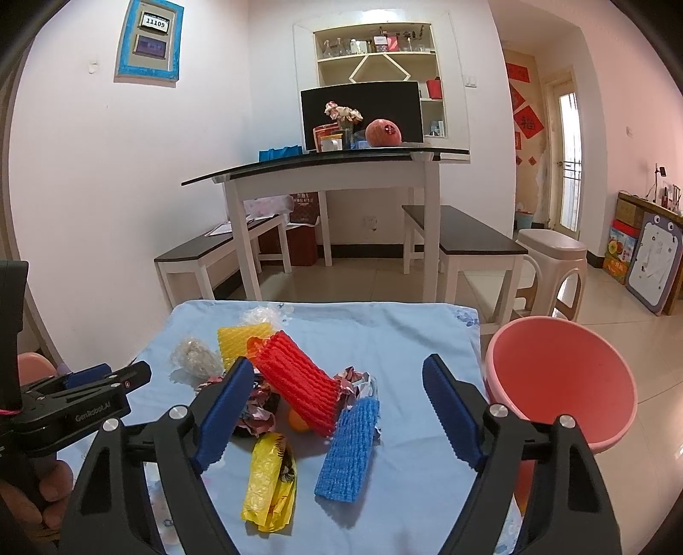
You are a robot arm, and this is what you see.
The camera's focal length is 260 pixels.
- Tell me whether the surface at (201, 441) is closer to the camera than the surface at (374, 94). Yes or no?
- Yes
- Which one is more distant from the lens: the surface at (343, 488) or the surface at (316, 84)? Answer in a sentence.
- The surface at (316, 84) lies farther out.
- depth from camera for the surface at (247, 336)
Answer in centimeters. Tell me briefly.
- About 29.9cm.
